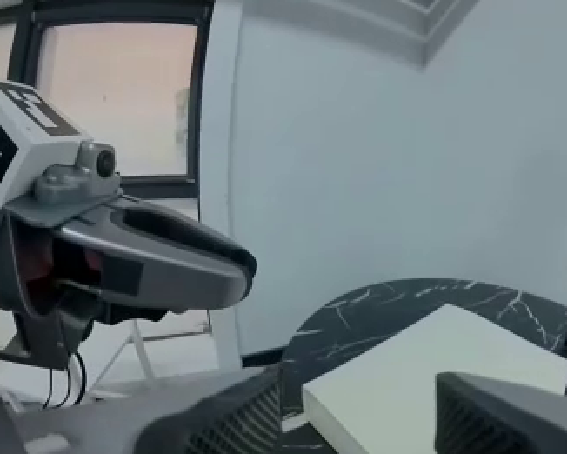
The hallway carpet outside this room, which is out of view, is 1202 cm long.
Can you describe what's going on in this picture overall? A gripper's dark ridged fingers reach in from the bottom toward a pale, flat, box-like object on a black marble-look table. Another grey gripper-like device with a black-and-white marker pattern is on the left. Behind them are a plain pale wall and a dark-framed window.
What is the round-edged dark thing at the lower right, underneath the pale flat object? It is a table with a black, white-veined, marble-look top.
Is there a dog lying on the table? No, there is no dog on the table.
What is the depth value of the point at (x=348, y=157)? 1.203 metres
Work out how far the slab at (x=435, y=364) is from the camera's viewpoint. 0.283 metres
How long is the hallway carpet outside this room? 1202 cm
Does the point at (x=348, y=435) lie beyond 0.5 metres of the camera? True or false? false
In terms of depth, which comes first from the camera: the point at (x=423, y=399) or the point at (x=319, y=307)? the point at (x=423, y=399)
